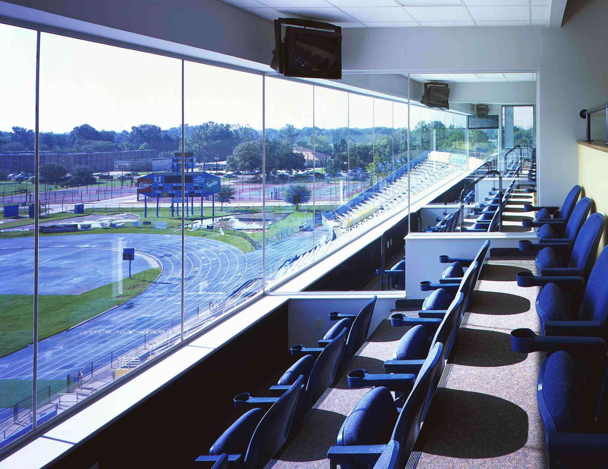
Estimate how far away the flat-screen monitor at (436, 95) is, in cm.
569.5
